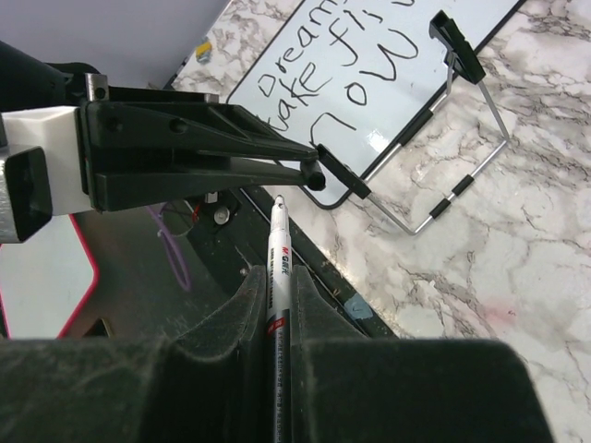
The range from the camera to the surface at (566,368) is 34.2 cm.
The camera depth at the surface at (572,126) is 37.6 cm.
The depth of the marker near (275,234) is 15.8 cm.
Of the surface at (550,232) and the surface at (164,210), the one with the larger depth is the surface at (164,210).
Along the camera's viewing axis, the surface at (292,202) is 52.9 cm out.
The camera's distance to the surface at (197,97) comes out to 25.3 cm.
